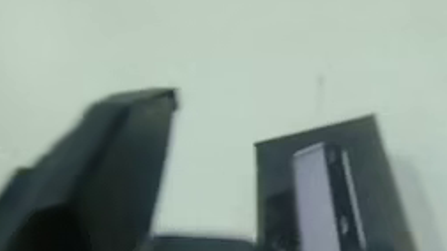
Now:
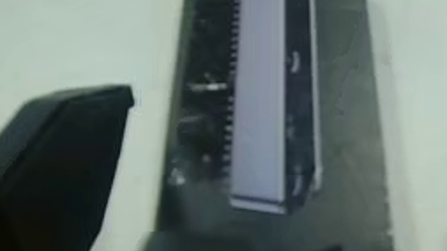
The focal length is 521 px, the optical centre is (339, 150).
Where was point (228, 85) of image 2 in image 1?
out of view
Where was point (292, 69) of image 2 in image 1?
[343, 231]
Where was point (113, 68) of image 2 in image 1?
out of view
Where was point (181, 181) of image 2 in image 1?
out of view
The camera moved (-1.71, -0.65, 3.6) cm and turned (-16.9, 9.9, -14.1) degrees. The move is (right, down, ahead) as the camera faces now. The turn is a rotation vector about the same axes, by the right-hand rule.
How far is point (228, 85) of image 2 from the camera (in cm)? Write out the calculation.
Match in image 1: out of view, so can't triangulate
Depth by eye: about 13.6 cm
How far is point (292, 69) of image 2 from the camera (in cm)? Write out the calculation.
Match in image 1: (343, 231)
Lens distortion: small
Corrected for the turn = (343, 231) rotated by (16.9, -9.9, 14.1) degrees = (251, 65)
Shift in x = 251 - 292 = -41 px
Pixels from centre = 251 - 339 = -88 px
Depth = (focal length * move right - pixels from centre * move ahead) / shift = (521 * (-1.71) - (-88) * 3.6) / (-41) = (-890.91 - (-316.8)) / (-41) = -574.11 / (-41) = 14.0 cm
